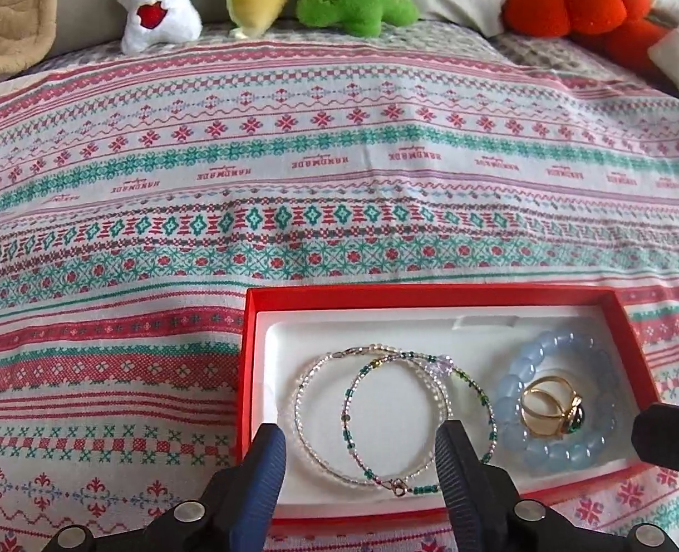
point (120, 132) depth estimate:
30.5 centimetres
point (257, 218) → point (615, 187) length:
32.0 centimetres
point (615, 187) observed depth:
31.7 centimetres
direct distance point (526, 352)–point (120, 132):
34.7 centimetres
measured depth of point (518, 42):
60.4 centimetres
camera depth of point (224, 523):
6.9 centimetres
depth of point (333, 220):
24.6 centimetres
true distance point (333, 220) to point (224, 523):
19.6 centimetres
